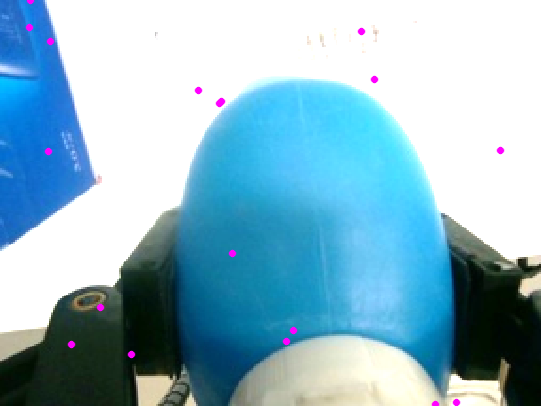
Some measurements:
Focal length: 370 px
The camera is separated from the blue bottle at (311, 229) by 7cm.
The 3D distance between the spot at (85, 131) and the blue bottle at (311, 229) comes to 31cm.
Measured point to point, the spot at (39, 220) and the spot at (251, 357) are 23cm apart.
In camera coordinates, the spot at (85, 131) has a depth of 32cm.
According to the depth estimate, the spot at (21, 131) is 23cm from the camera.
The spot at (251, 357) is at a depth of 7cm.
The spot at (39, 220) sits 24cm from the camera.
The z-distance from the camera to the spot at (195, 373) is 7cm.
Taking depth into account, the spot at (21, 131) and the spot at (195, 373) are 22cm apart.
